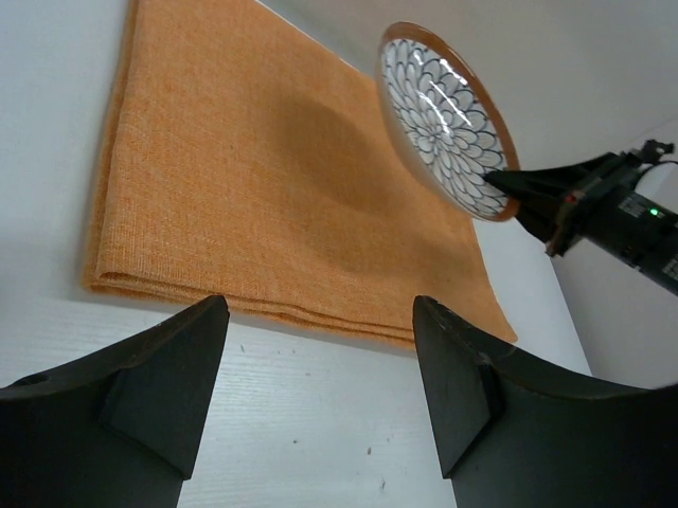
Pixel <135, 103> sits 0.276 m from the camera.
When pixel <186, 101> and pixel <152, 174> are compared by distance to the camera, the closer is pixel <152, 174>.
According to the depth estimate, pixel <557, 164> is 0.844 m from the camera.
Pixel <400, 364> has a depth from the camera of 0.387 m.
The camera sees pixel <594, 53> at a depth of 0.610 m.
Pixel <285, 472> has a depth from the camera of 0.268 m.
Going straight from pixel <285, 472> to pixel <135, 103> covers 0.265 m.
